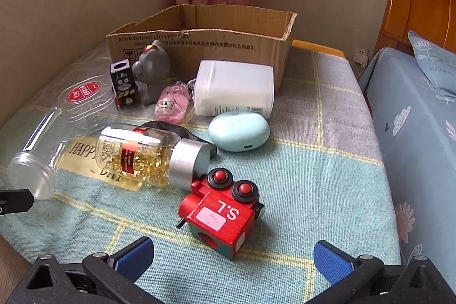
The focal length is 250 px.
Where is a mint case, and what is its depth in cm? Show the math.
Position in the image: (239, 130)
Edge pixels: (208, 131), (270, 131)
Apparent size = 270 - 208 = 62 px
True size: about 5.8 cm
Distance = focal length * true size / apparent size = 250 * 5.8 / 62 = 23.4 cm
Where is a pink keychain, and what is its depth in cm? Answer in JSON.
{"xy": [173, 104], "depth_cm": 24.5}
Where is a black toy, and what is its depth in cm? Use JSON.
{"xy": [122, 84], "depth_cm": 25.9}
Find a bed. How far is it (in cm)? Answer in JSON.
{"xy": [443, 140], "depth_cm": 47.2}
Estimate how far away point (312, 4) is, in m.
1.049
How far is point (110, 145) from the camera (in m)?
0.179
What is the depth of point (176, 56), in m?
0.287
